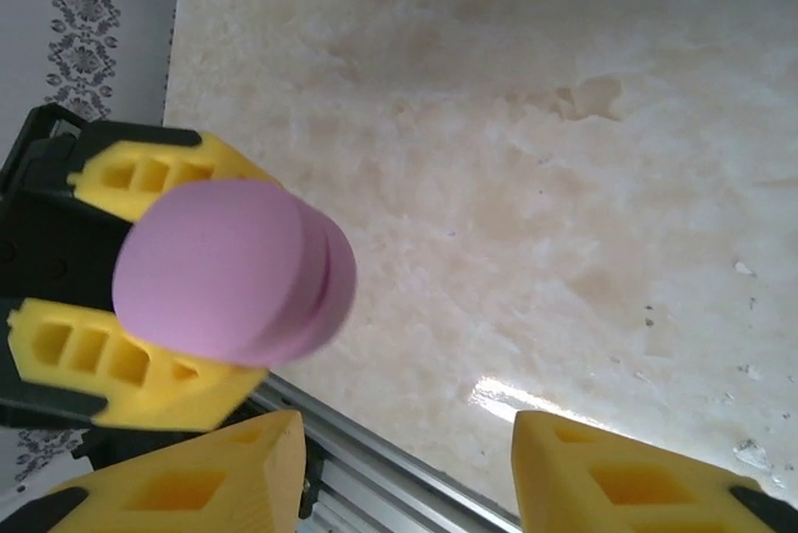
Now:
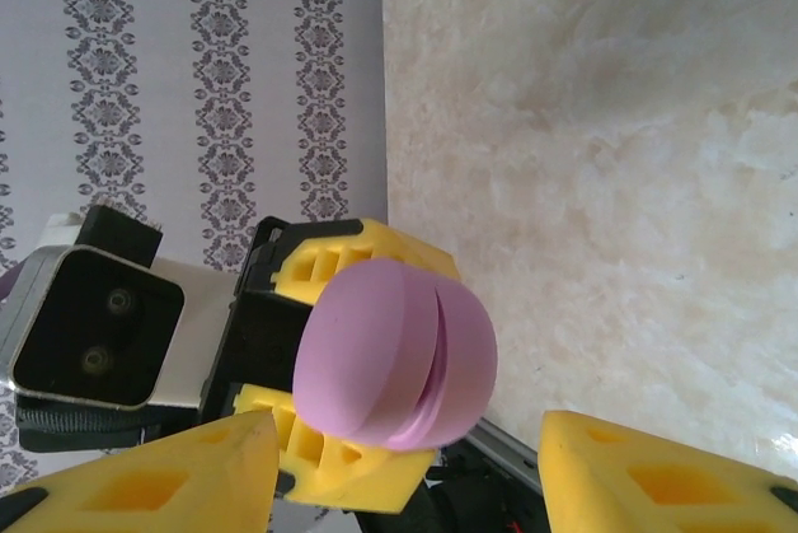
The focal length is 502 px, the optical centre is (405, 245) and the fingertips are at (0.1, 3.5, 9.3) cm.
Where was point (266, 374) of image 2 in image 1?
[48, 289]
